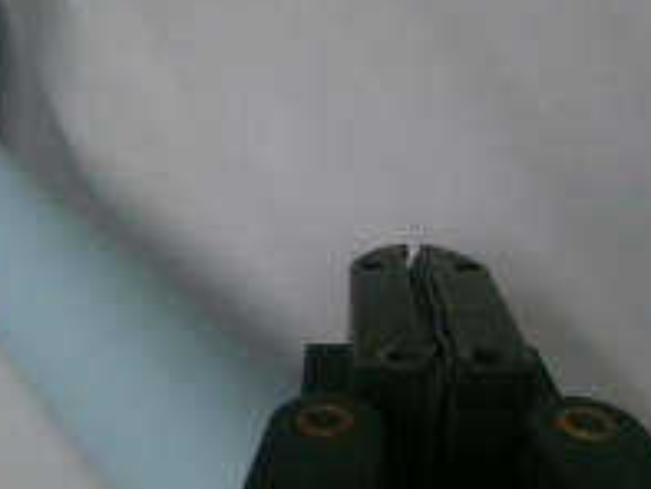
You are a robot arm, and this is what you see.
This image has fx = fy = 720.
[request] From where this photo was taken, how far away is the handle at (51,318)?
[1] 0.04 m
[2] 0.06 m
[3] 0.09 m
[reply] 3
[request] If I'm looking through this camera, how far away is the surface at (361,358)?
[1] 0.07 m
[2] 0.30 m
[3] 0.60 m
[4] 0.15 m
[reply] 1
[request] how far away is the handle at (51,318) from the surface at (408,107)
[1] 0.02 m
[2] 0.07 m
[3] 0.01 m
[4] 0.04 m
[reply] 2
[request] What is the distance between the camera and the surface at (143,365)?
[1] 0.09 m
[2] 0.05 m
[reply] 1
[request] What is the distance between the camera and the surface at (536,451)?
[1] 0.06 m
[2] 0.14 m
[3] 0.29 m
[reply] 1
[request] How far is the surface at (143,365) located from the surface at (355,265)?
[1] 0.02 m
[2] 0.03 m
[3] 0.01 m
[reply] 2
[request] Estimate depth: the surface at (408,107).
[1] 0.12 m
[2] 0.06 m
[3] 0.03 m
[4] 0.02 m
[reply] 1
[request] I need to know: is the surface at (434,460) nearer the camera than the surface at (355,265) is?
[1] Yes
[2] No
[reply] 1
